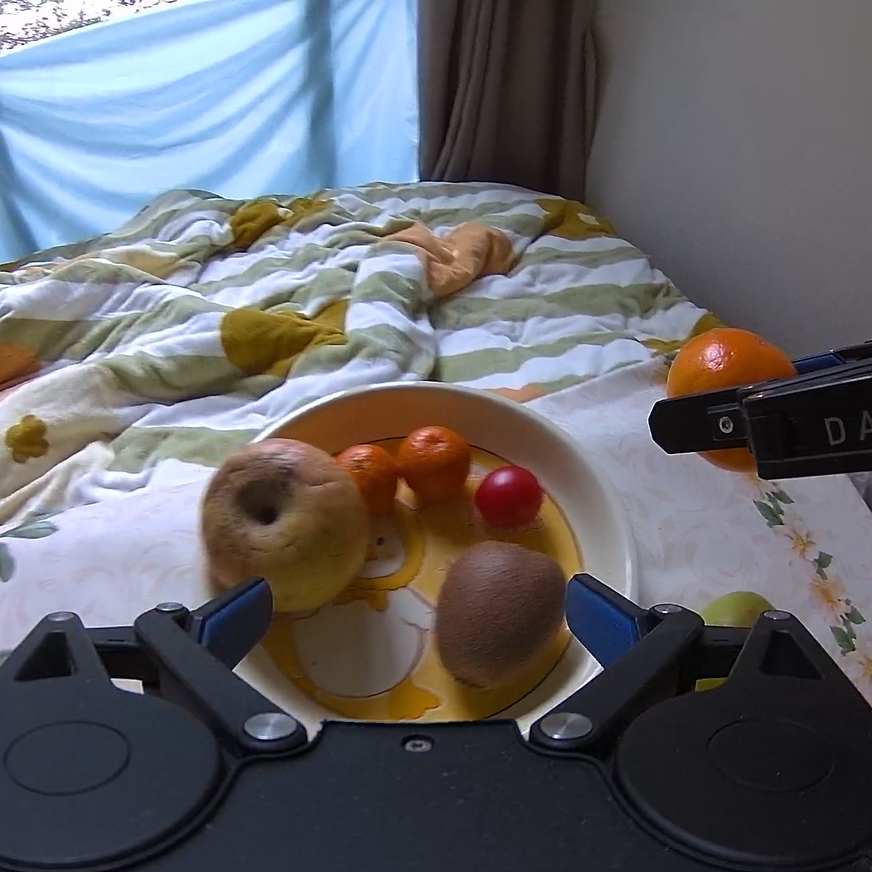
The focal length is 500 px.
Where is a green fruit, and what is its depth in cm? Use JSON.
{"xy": [734, 607], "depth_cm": 18.3}
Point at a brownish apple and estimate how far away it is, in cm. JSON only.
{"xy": [284, 520], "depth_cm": 18.2}
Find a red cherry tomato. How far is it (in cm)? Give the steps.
Position in the image: (507, 495)
Opposite edges: (481, 516), (538, 481)
Apparent span = √((538 - 481)² + (516 - 481)²) = 67 px
Actual span ≈ 3.3 cm
Depth = focal length × actual span / apparent span = 500 × 3.3 / 67 = 24.6 cm
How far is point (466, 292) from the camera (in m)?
0.752
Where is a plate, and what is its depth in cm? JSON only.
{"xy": [609, 509], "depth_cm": 22.7}
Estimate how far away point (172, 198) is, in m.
0.938
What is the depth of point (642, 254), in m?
0.804
